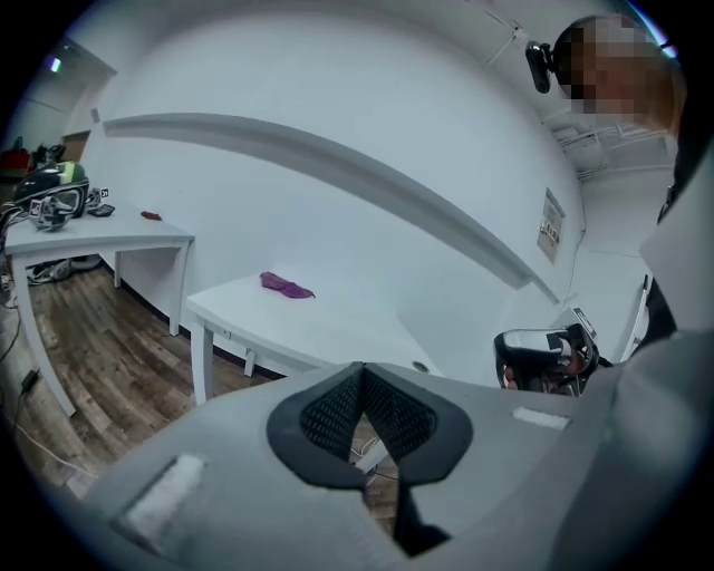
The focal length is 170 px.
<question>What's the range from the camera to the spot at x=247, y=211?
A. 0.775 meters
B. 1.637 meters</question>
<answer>A. 0.775 meters</answer>
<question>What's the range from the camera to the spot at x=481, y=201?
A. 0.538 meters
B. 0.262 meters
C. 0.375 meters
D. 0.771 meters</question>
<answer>D. 0.771 meters</answer>
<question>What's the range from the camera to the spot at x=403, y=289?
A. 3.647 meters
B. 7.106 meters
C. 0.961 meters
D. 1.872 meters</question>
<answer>C. 0.961 meters</answer>
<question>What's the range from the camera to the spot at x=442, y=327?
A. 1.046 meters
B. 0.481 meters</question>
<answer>A. 1.046 meters</answer>
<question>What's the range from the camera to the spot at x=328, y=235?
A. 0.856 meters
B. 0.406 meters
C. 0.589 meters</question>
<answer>A. 0.856 meters</answer>
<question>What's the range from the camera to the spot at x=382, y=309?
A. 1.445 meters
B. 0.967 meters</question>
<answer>B. 0.967 meters</answer>
